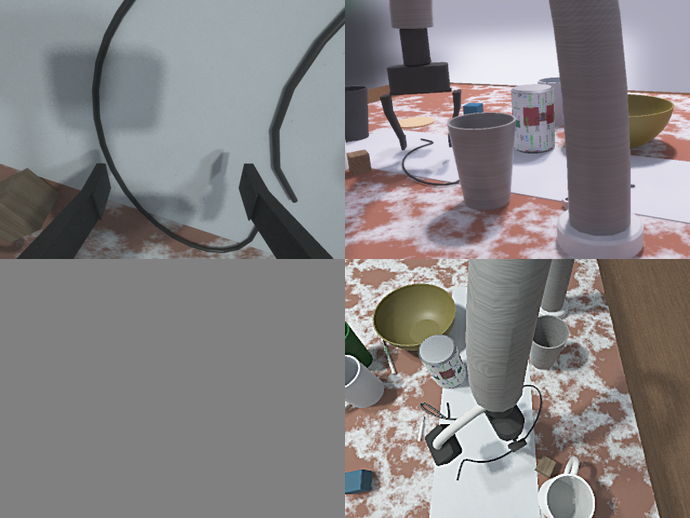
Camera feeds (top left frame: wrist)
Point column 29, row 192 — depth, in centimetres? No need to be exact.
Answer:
About 15 centimetres from the camera.
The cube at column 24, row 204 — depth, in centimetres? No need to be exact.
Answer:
About 14 centimetres from the camera.
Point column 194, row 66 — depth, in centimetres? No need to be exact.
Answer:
About 12 centimetres from the camera.
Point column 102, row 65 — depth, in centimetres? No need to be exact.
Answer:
About 12 centimetres from the camera.
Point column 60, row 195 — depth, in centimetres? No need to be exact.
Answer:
About 17 centimetres from the camera.
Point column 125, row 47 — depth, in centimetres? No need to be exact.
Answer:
About 11 centimetres from the camera.
